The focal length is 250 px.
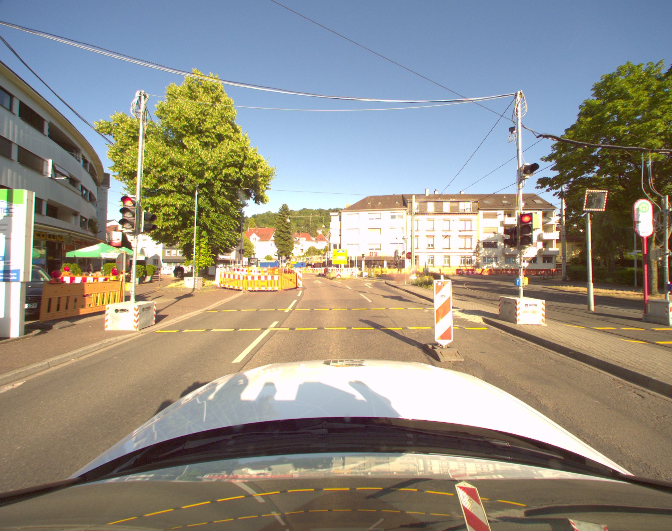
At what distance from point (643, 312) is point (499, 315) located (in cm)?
490

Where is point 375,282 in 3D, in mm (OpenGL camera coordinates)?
(3151, -1663, -22588)

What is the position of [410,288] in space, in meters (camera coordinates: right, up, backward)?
(4.25, -1.51, -15.41)

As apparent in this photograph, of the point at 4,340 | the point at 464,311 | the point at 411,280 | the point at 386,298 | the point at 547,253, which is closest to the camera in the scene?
the point at 4,340

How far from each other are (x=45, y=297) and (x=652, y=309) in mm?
17108

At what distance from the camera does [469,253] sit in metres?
46.8

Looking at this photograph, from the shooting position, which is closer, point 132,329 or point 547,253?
point 132,329

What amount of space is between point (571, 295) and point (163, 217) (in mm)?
23407

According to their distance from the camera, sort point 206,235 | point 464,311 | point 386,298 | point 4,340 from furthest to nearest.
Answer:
point 206,235 > point 386,298 > point 464,311 > point 4,340

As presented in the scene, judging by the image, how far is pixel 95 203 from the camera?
2736 cm

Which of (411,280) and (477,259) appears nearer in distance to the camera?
(411,280)

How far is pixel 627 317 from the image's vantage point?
8004mm

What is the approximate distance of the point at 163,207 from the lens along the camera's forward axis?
46.2 ft

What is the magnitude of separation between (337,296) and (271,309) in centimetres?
411

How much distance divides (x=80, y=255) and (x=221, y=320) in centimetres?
1550

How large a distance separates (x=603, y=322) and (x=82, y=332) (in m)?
13.5

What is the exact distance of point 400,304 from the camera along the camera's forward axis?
9.94 m

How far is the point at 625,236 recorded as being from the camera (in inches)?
919

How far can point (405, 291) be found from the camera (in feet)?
49.7

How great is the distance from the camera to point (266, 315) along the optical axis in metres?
7.90

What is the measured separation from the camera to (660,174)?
11.7m

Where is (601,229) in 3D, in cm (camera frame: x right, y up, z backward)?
(2452, 318, -2361)

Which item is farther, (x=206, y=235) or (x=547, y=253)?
(x=547, y=253)
